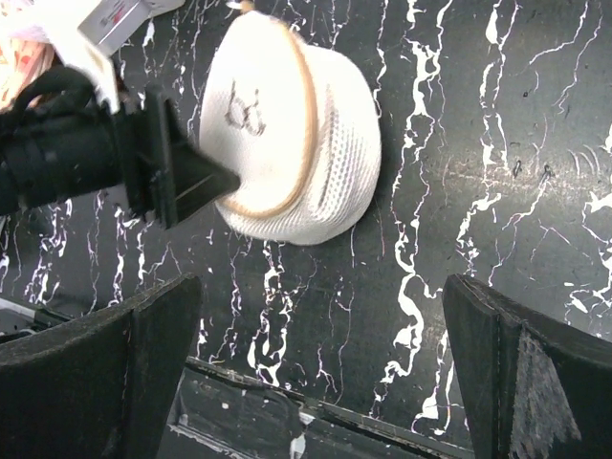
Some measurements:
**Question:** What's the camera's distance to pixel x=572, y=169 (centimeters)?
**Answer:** 28.8 cm or so.

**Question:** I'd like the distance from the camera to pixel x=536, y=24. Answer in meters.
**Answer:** I'd estimate 0.301 m.

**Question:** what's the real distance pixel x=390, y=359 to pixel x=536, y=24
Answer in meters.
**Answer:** Approximately 0.292 m.

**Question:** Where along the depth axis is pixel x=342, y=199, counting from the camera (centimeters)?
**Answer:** I'd say 29.4 cm.

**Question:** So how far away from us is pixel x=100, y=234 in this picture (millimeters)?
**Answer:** It's about 517 mm away.

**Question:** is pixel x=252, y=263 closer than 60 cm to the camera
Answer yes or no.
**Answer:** Yes.

